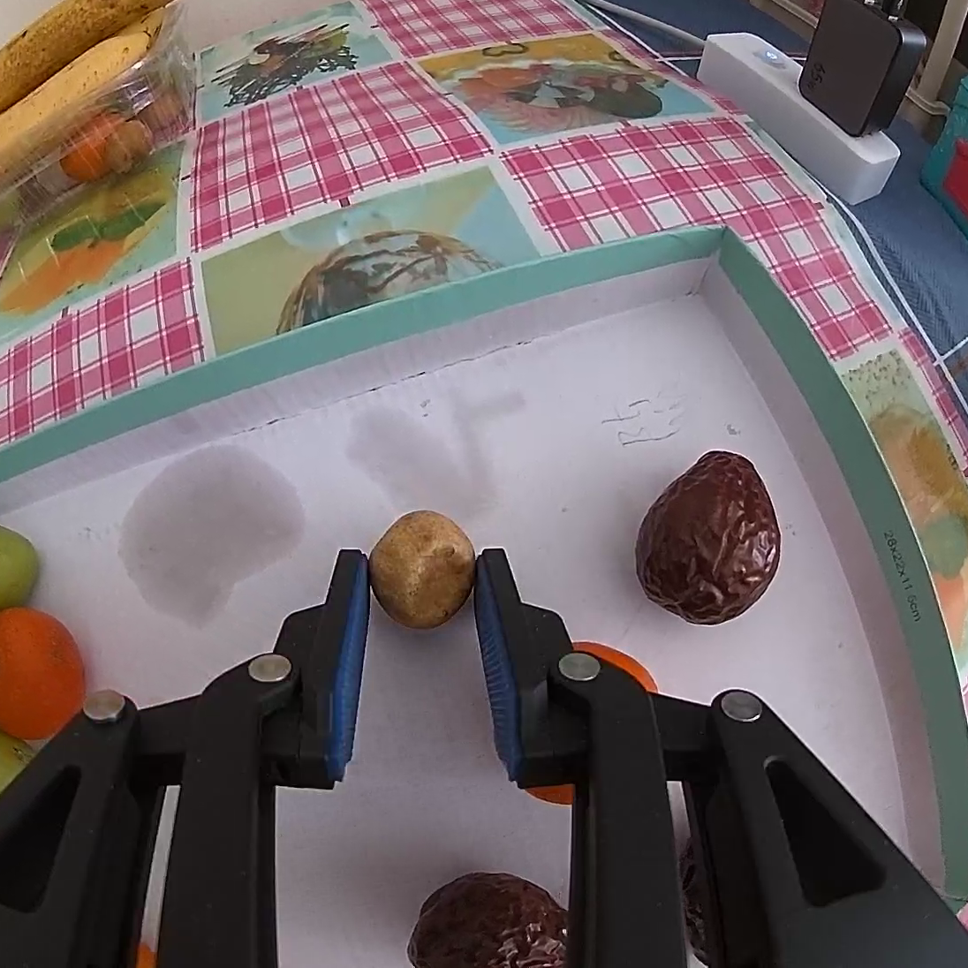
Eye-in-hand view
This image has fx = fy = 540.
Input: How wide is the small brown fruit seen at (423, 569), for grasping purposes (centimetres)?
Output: 2.6 cm
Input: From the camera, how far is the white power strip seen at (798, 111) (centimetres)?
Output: 17.5 cm
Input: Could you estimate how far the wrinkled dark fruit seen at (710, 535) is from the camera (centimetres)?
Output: 9.9 cm
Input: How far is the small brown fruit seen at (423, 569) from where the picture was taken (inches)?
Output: 4.5 in
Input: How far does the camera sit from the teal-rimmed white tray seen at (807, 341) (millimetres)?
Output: 118 mm
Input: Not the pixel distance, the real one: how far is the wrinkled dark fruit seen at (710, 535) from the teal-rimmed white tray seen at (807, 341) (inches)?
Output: 2.7 in
